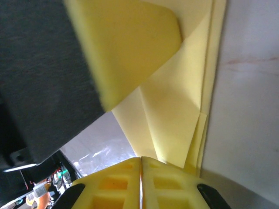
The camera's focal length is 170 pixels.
* **lateral move to align with the layered folds at (x=174, y=109) (millimetres):** 16 right
* **Camera frame vertical offset sign from the tool axis for the layered folds at (x=174, y=109):** up
